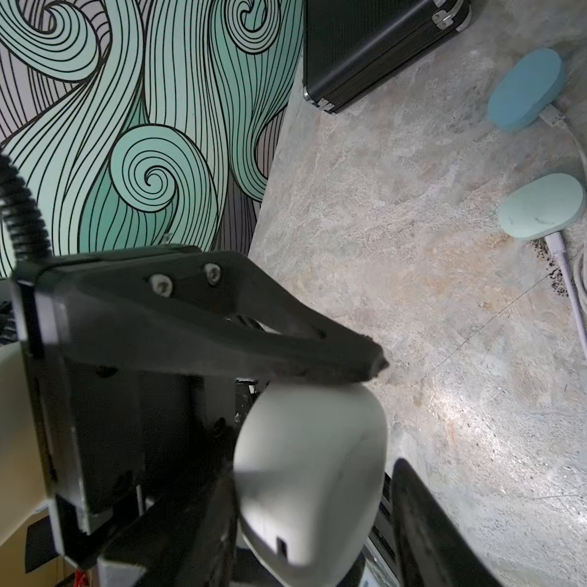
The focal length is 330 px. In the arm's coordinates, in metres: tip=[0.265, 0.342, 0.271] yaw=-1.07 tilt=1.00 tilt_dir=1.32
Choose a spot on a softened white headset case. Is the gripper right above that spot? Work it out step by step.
Softened white headset case: at (306, 458)
Spot straight below the gripper: (557, 393)
Error right in the picture ≈ 0.014 m (as if seen from straight overhead; perspective puts the point's pixel left of the landing spot)
Error up in the picture ≈ 0.011 m (as if seen from straight overhead; perspective puts the point's pixel below the landing spot)
Picture right, in the arm's axes = (cos(yaw), sin(yaw)) = (cos(-1.07), sin(-1.07)) = (0.480, -0.877)
Picture up, in the arm's axes = (-sin(yaw), cos(yaw)) = (0.877, 0.480)
Move = error right × picture right + error up × picture up = 0.014 × (0.480, -0.877) + 0.011 × (0.877, 0.480) = (0.016, -0.007) m
New position = tip + move = (0.265, 0.342) + (0.016, -0.007) = (0.281, 0.335) m
Distance to move = √(0.016² + (-0.007)²) = 0.017 m
Lined up (within 0.02 m)? 0.017 < 0.02, so yes
